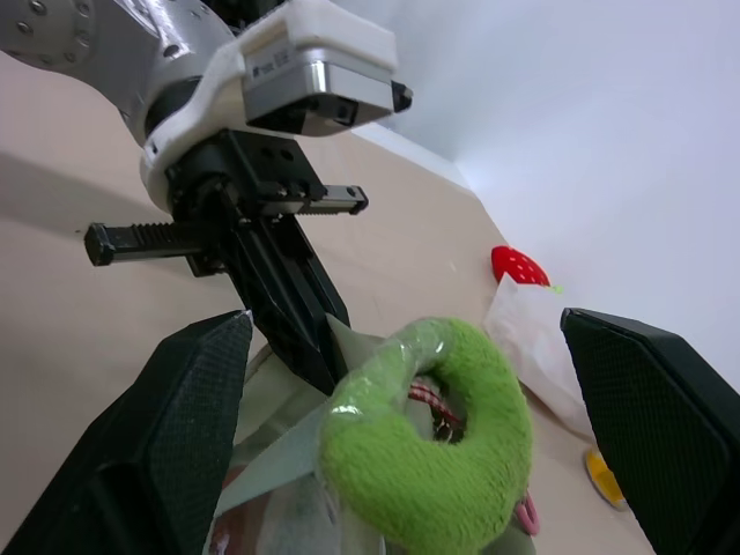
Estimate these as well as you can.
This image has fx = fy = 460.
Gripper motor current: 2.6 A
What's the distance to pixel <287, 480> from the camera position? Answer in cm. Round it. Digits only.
14
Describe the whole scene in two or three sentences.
A robot arm with a black parallel gripper and a boxy silver camera reaches down over a pale beige tabletop beside a white wall. In the foreground is a fuzzy green ring-shaped item with clear plastic over part of it, and two dark gripper fingers frame the view. Further back are a red item with light spots, a white bag-like item and something yellow.
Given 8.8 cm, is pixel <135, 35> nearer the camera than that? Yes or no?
no
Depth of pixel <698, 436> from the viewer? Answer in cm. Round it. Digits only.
6
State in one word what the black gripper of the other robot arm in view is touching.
Plastic
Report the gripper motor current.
2.6 A
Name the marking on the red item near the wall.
Small light spots
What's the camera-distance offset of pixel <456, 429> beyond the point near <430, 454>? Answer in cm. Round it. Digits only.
2
